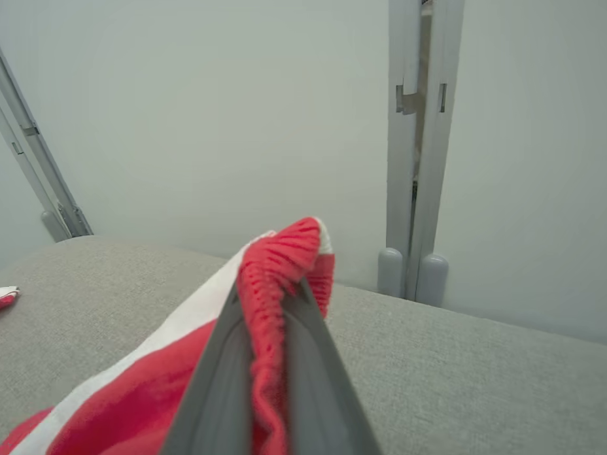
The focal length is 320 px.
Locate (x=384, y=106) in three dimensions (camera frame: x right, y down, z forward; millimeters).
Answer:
(111, -166, 462)

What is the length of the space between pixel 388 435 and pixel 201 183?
0.585m

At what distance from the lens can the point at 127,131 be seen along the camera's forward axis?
68.4cm

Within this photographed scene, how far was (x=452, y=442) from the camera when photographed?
0.642 ft

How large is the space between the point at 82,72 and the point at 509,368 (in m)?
0.871

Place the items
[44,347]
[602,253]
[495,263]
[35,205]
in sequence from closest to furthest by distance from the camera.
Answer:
1. [44,347]
2. [602,253]
3. [495,263]
4. [35,205]

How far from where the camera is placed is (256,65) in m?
0.502

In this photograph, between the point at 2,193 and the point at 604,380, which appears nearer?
the point at 604,380

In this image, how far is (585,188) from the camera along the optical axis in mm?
416

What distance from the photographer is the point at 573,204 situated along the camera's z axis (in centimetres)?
42.9

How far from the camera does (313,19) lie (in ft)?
1.443

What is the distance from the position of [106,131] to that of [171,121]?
22.2 centimetres

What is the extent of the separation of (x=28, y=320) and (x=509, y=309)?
2.115 ft

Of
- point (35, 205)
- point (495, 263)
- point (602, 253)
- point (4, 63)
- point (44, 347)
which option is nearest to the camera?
point (44, 347)

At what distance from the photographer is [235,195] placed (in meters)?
0.647

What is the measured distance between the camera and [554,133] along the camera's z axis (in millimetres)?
403

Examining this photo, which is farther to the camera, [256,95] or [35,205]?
[35,205]

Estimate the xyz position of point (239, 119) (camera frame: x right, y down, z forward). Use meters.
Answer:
(-0.112, -0.189, 0.560)

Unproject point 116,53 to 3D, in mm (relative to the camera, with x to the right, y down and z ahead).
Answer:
(-367, -346, 592)

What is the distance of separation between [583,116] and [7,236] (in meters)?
1.218

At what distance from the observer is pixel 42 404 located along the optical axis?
0.729ft

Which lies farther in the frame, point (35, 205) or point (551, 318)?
point (35, 205)

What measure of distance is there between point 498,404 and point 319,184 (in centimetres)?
40.2
